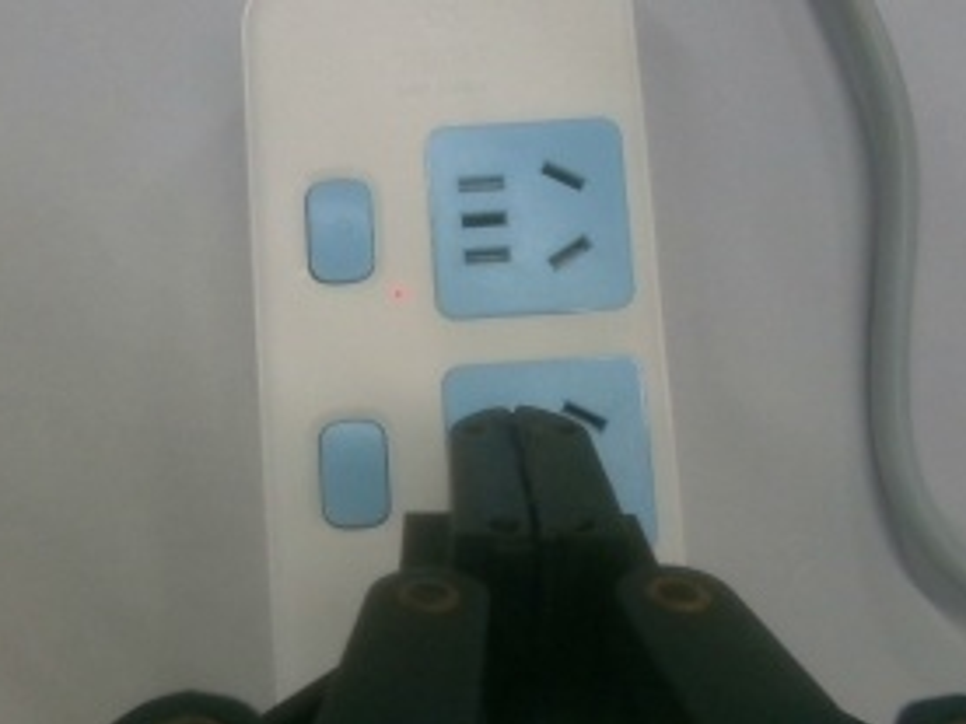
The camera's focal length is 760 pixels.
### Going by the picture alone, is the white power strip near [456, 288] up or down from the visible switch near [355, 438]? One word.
Up

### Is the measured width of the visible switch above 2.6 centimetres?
No

